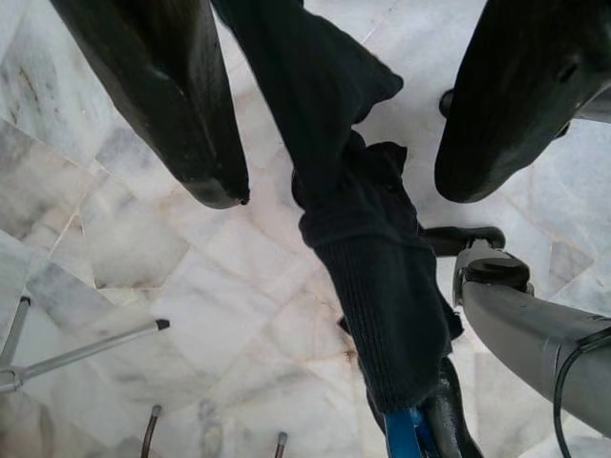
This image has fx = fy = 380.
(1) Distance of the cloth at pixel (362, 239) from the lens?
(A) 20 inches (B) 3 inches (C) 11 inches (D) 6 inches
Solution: (B)
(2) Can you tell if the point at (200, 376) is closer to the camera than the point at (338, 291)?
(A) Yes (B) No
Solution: (B)
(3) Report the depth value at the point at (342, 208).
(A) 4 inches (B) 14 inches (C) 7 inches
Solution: (A)
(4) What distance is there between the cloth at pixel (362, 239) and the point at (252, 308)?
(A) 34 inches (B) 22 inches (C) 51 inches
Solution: (A)
